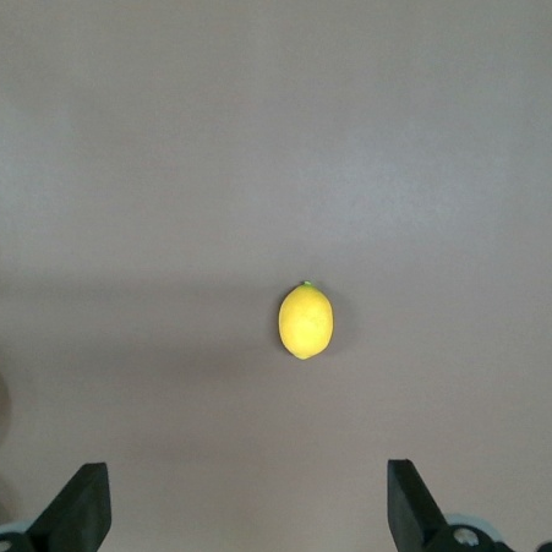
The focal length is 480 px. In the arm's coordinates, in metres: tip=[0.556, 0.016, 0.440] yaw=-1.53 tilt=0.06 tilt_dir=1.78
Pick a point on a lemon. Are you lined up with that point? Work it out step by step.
Lemon: at (306, 309)
Where the gripper would land: (290, 302)
Error right in the picture: about 0.020 m
Error up in the picture: about -0.007 m
Picture right, in the arm's axes = (cos(yaw), sin(yaw)) = (cos(-1.53), sin(-1.53)) = (0.041, -0.999)
Picture up, in the arm's axes = (-sin(yaw), cos(yaw)) = (0.999, 0.041)
Move = error right * picture right + error up * picture up = 0.020 * (0.041, -0.999) + (-0.007) * (0.999, 0.041) = (-0.006, -0.020) m
New position = tip + move = (0.556, 0.016) + (-0.006, -0.020) = (0.550, -0.004) m
Distance to move = sqrt((-0.006)^2 + (-0.020)^2) = 0.021 m
Lined up (within 0.02 m)? 0.021 >= 0.02, so no
